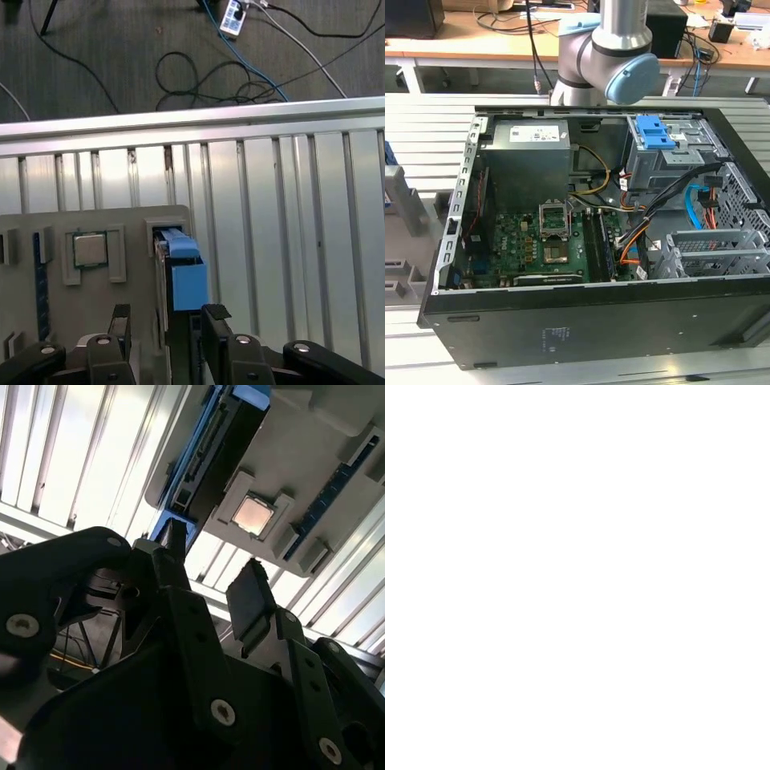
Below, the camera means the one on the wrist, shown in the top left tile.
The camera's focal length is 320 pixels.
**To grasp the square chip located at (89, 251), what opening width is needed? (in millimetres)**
The square chip located at (89, 251): about 33 millimetres.

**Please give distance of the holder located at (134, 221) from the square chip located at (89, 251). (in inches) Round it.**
Close to 2 inches.

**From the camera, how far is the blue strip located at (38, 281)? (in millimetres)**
I'd say 315 millimetres.

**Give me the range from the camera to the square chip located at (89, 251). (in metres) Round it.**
It's roughly 0.33 metres from the lens.

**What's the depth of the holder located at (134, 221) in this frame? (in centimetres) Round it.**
34 centimetres from the camera.

